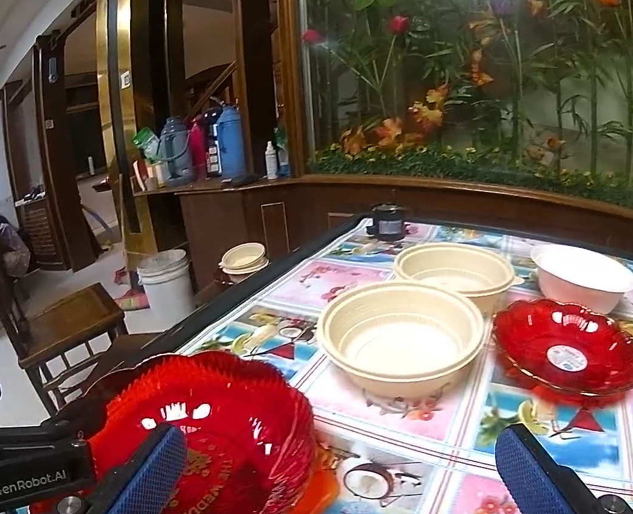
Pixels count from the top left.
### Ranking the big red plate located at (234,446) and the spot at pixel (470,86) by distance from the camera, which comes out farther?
the spot at pixel (470,86)

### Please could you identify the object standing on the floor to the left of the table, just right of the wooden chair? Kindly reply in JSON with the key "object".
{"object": "white bucket"}

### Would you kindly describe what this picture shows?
A gripper with blue-padded fingers reaches over a table with a colourful patterned cover, on which sit several bowls and shiny red dishes, with a glass-fronted plant display and a wooden counter behind.

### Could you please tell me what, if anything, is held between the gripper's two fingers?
Nothing; the fingers are apart.

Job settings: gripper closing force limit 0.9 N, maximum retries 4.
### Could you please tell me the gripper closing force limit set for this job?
0.9 N

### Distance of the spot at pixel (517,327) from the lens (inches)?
13.1 inches

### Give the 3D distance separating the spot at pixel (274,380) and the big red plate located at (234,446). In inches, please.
2.3 inches

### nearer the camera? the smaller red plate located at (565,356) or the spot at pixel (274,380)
the spot at pixel (274,380)

